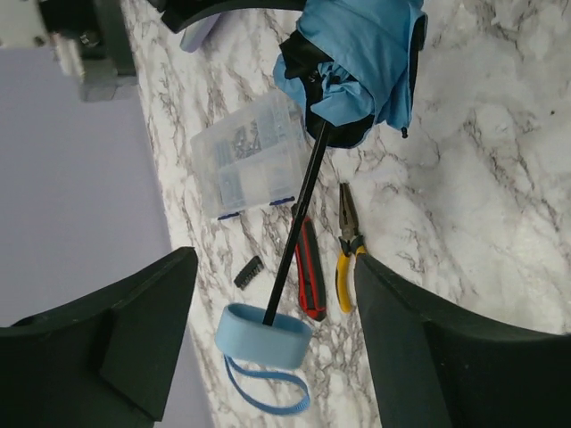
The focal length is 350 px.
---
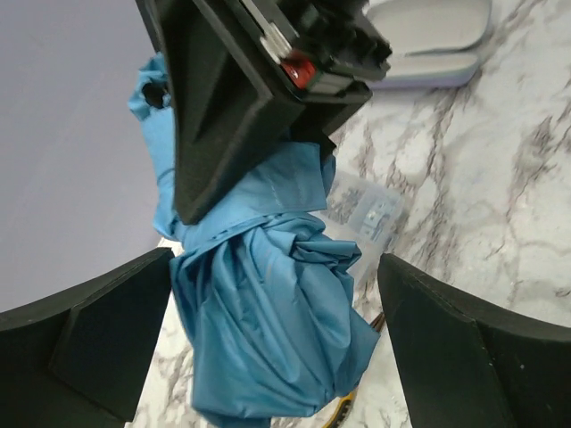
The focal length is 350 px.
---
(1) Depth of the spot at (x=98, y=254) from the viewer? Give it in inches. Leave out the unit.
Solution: 24.2
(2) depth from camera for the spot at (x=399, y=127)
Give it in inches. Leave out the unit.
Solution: 19.7
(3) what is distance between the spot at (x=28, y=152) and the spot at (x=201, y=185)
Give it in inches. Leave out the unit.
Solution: 19.3
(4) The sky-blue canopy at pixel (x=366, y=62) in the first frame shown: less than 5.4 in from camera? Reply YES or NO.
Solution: NO.
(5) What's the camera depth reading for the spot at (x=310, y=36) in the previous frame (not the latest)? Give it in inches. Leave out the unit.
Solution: 7.5
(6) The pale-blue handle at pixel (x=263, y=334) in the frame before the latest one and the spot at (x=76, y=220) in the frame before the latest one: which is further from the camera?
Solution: spot at (x=76, y=220) in the frame before the latest one
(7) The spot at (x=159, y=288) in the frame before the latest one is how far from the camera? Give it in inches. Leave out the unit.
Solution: 4.3
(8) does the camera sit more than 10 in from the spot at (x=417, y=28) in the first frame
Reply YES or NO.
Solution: NO.
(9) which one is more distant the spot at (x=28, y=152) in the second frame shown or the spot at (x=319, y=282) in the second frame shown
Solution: spot at (x=28, y=152) in the second frame shown
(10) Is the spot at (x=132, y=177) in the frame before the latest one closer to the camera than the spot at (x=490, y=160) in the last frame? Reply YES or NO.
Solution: NO.
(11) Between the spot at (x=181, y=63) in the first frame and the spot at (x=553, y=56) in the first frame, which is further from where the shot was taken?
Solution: spot at (x=181, y=63) in the first frame
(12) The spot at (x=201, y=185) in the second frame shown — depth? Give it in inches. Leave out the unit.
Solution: 5.2
